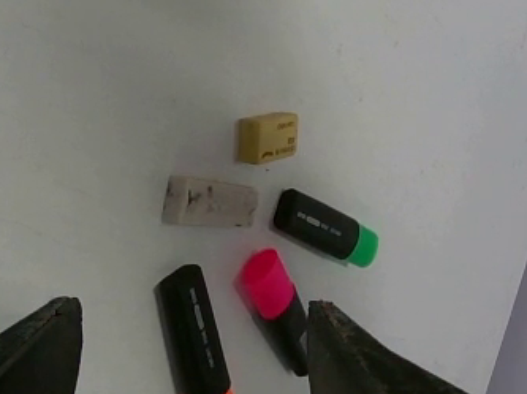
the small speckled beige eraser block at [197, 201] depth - 11.0 in
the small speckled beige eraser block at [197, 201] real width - 0.8 in
